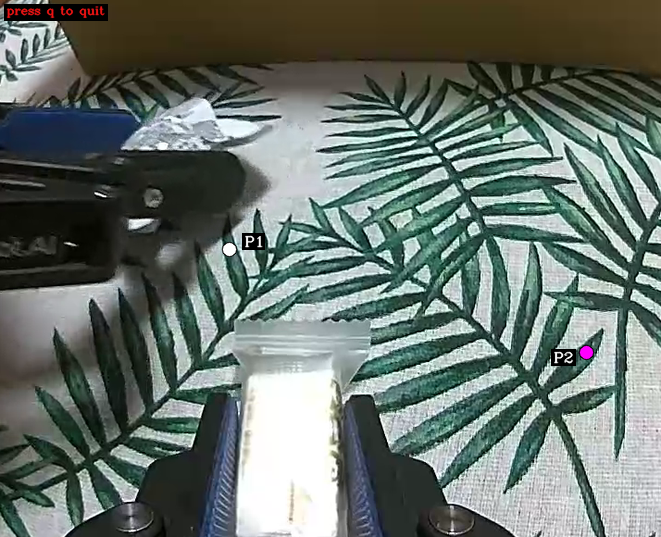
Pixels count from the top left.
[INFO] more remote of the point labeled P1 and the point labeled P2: the point labeled P1
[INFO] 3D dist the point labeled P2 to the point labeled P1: 11 centimetres
